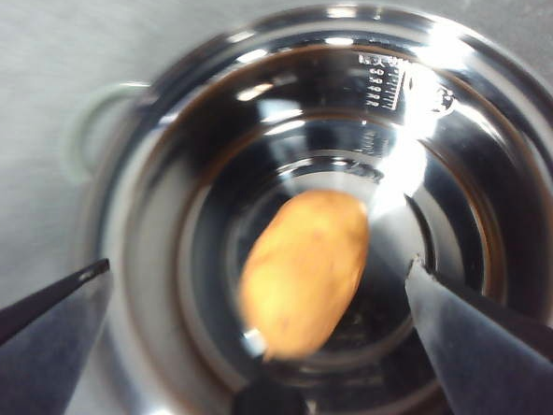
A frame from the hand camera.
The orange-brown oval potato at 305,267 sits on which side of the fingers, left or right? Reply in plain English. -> Horizontally, the orange-brown oval potato at 305,267 is offset from the gripper to the right.
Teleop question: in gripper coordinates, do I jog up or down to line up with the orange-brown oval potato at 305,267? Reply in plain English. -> In the gripper's frame, the vertical direction toward the orange-brown oval potato at 305,267 is down.
